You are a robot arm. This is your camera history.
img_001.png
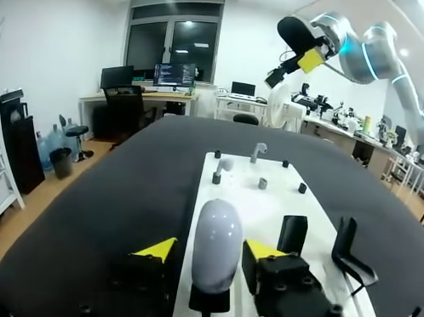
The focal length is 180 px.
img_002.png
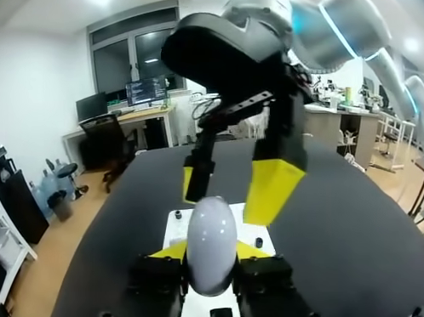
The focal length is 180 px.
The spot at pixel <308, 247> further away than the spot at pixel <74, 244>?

nope

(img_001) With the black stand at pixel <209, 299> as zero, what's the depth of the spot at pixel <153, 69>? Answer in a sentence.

The spot at pixel <153, 69> is farther by 260.2 centimetres.

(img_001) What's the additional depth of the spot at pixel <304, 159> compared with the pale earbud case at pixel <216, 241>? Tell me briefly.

Approximately 30.6 centimetres.

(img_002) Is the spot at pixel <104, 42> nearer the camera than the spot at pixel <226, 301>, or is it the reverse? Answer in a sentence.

The spot at pixel <226, 301> is the nearer one.

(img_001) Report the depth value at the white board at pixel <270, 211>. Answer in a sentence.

The white board at pixel <270, 211> sits about 17.8 centimetres away.

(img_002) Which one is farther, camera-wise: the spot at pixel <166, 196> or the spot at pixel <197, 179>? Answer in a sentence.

The spot at pixel <166, 196> is the more distant one.

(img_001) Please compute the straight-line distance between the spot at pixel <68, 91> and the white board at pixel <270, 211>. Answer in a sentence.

I'd say 268.7 centimetres.

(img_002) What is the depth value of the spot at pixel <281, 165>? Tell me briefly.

Roughly 8.3 centimetres from the viewpoint.

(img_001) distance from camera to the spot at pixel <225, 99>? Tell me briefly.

Roughly 217.3 centimetres from the viewpoint.

